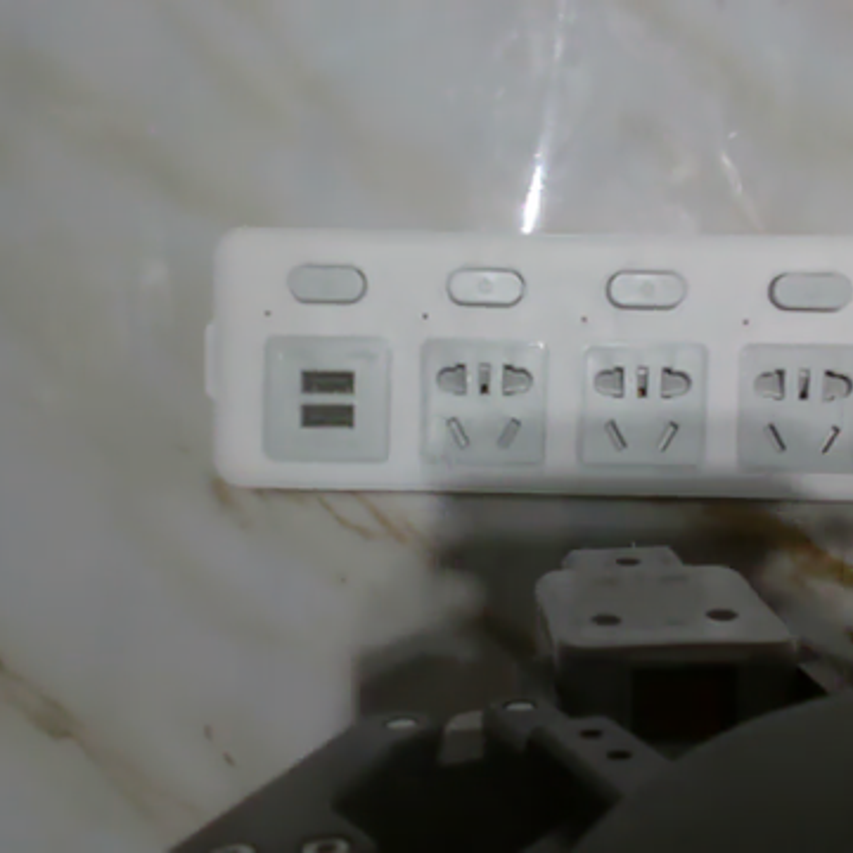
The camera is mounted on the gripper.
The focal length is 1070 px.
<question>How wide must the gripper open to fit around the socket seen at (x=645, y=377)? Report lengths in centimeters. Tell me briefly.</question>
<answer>The real width of the socket seen at (x=645, y=377) is roughly 3 centimeters.</answer>
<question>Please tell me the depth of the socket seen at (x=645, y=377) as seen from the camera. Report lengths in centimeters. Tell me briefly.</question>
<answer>Along the camera's viewing axis, the socket seen at (x=645, y=377) is 28 centimeters out.</answer>
